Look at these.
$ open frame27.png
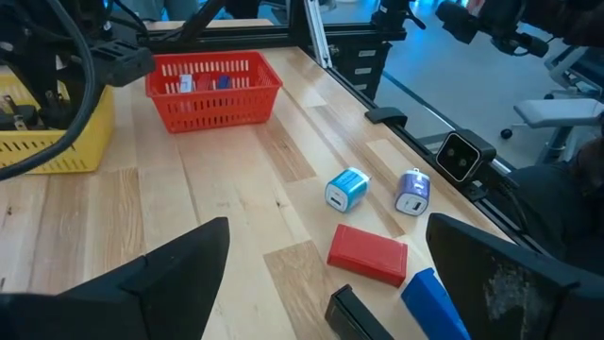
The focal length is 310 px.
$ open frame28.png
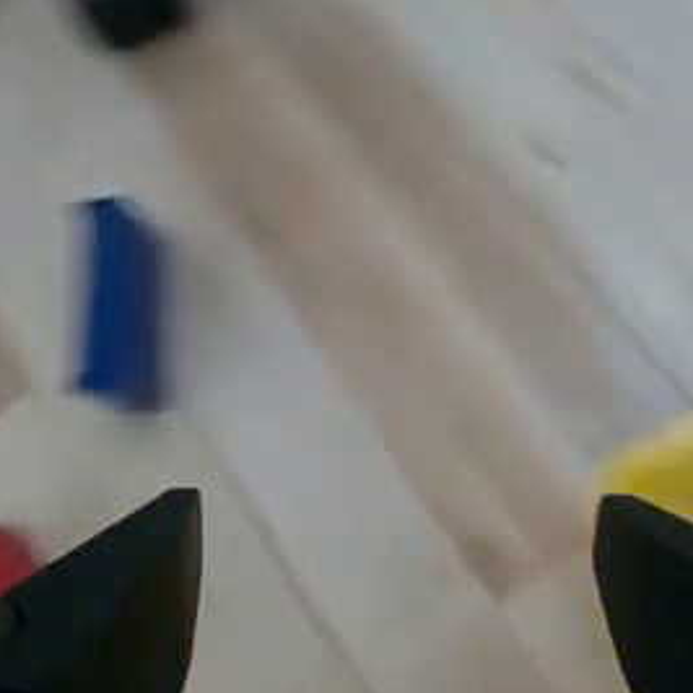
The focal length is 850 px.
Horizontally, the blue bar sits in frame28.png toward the left.
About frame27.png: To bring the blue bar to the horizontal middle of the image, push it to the left.
